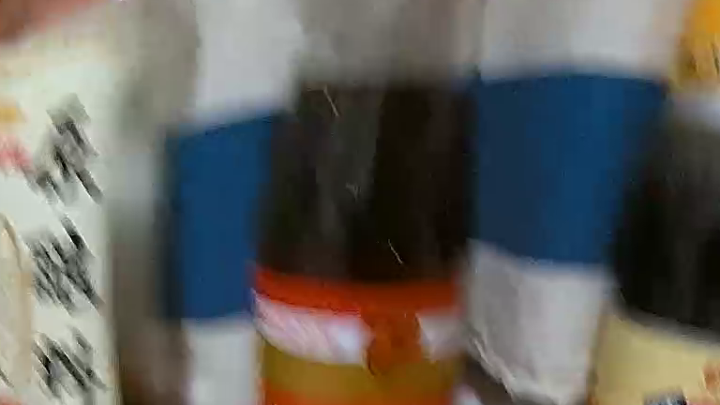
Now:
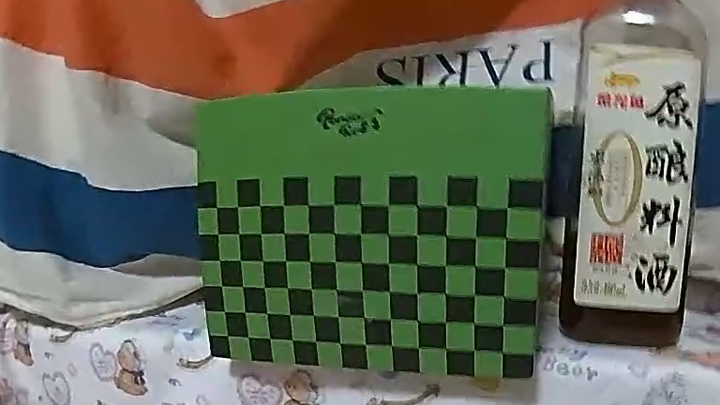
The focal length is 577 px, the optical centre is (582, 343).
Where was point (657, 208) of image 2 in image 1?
[56, 354]
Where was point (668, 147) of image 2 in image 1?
[59, 238]
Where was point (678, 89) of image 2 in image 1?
[74, 123]
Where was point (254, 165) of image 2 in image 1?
out of view
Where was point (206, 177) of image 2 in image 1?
out of view
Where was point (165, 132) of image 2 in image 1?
out of view
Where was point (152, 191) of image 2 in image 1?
out of view
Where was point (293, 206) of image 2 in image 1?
out of view
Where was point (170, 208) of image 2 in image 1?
out of view
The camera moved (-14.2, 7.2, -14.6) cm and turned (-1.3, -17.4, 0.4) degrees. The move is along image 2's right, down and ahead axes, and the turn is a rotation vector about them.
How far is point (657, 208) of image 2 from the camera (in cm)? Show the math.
Same point in image 1: (56, 354)
Lens distortion: too large to triangulate
Depth ≈ 29.2 cm
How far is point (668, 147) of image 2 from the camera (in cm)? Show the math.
Same point in image 1: (59, 238)
Lens distortion: too large to triangulate
Depth ≈ 28.1 cm
